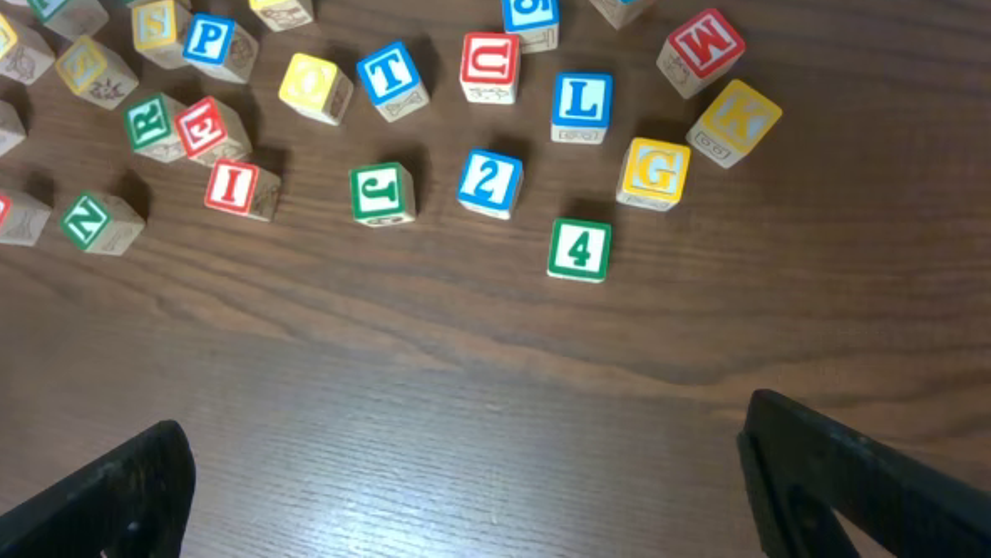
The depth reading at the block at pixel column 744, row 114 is 28 cm.
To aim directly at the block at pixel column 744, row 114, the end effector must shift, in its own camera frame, up.
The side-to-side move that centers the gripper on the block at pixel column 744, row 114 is 15 cm to the right.
